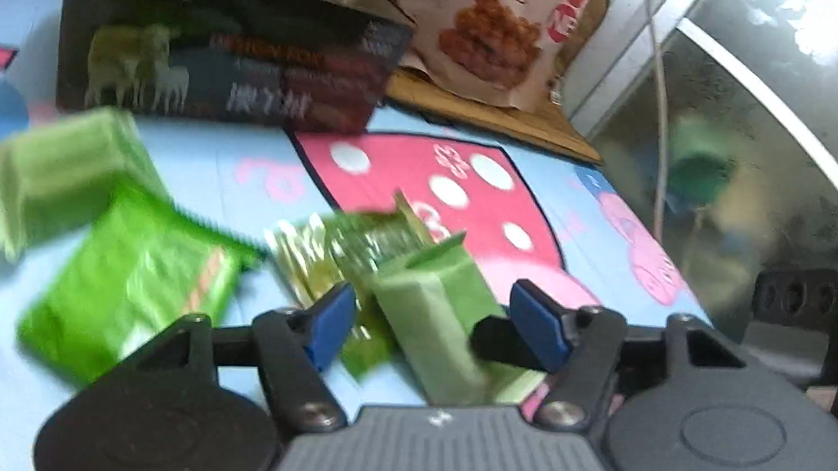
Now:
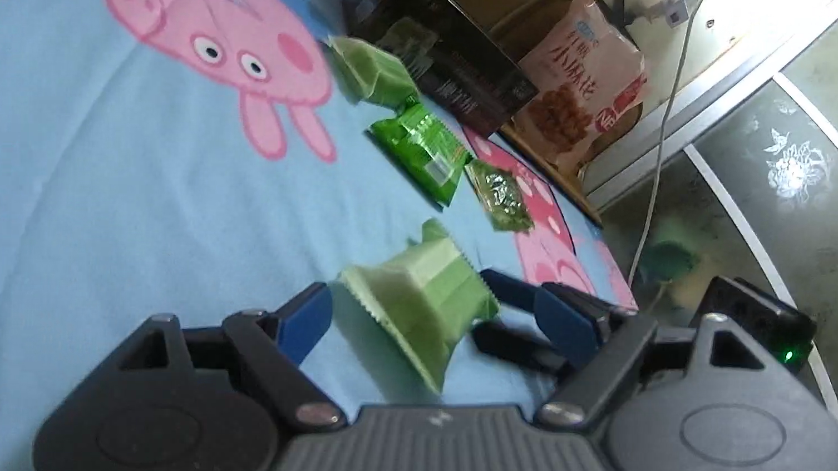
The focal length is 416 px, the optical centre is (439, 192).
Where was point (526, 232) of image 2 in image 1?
hidden
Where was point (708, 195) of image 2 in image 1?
[727, 82]
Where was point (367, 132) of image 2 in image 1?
[25, 336]
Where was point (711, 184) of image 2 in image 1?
[728, 66]
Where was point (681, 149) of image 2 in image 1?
[675, 28]
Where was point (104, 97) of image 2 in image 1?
out of view
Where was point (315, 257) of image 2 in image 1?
out of view
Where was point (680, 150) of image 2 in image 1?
[674, 29]
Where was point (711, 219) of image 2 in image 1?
[740, 113]
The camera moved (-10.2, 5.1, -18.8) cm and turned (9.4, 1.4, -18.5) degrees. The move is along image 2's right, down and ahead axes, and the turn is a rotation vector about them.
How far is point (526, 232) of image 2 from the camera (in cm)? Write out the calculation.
Same point in image 1: hidden, so can't triangulate
Estimated depth: about 36.8 cm
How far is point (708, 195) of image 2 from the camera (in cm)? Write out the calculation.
Same point in image 1: (727, 82)
Lens distortion: too large to triangulate
Estimated depth: about 68.0 cm
